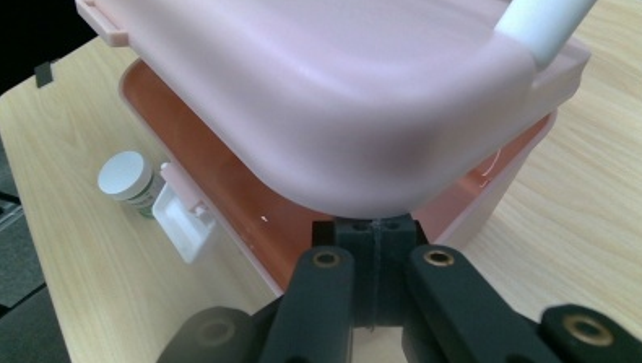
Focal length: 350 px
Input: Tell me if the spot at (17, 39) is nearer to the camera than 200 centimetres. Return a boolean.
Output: true
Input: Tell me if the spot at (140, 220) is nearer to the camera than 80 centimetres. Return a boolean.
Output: true
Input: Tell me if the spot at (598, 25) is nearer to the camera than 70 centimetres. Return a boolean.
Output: true
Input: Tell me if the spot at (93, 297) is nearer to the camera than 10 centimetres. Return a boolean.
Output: false
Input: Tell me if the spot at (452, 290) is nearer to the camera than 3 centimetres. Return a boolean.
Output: false
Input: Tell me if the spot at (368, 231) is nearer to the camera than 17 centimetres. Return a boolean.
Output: true
